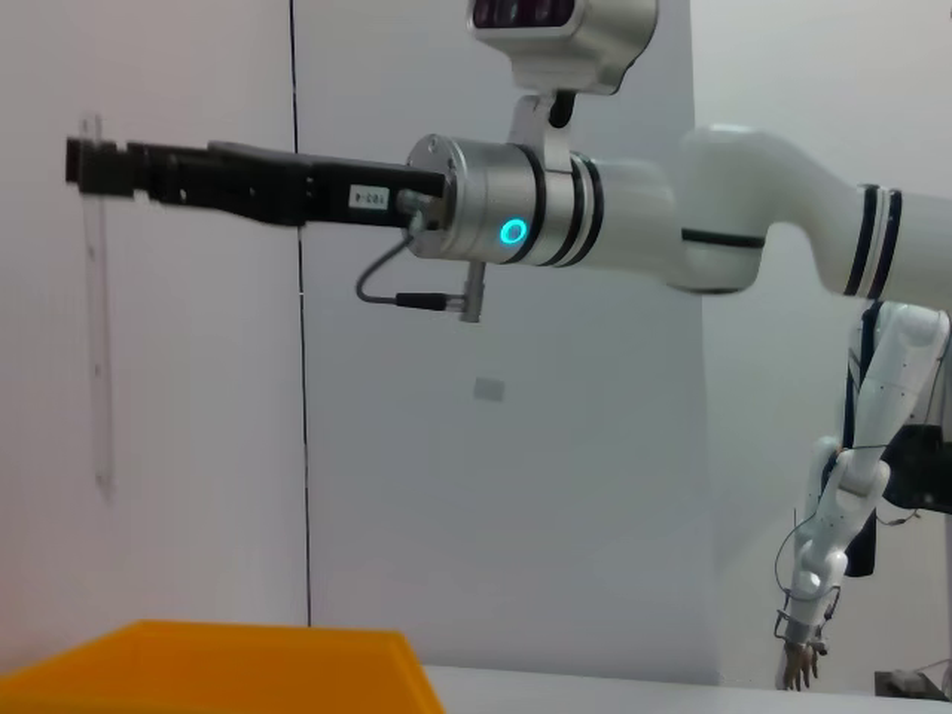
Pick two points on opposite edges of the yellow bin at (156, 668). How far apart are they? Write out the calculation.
Physical span ≈ 21.2 cm
Opposite edges: (31, 667), (420, 667)
Span in pixels = 420 - 31 = 389 px
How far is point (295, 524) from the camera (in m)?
0.90
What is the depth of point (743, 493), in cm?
223.8
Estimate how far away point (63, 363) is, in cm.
61.4
